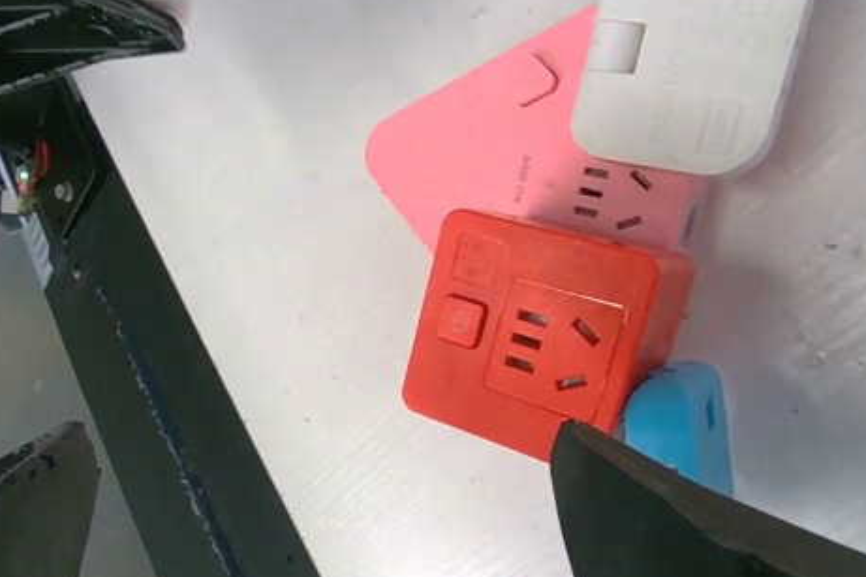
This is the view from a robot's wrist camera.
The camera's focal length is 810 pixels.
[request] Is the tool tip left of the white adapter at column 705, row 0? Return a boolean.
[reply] true
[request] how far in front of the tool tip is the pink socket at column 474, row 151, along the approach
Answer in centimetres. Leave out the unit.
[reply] 14.6
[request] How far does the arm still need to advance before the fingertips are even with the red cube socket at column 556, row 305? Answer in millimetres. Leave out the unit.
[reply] 58
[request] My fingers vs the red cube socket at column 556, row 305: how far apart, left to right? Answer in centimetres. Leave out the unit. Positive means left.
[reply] -5.9
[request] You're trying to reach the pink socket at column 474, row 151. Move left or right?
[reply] right
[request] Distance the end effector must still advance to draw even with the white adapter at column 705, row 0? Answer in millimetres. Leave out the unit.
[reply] 133
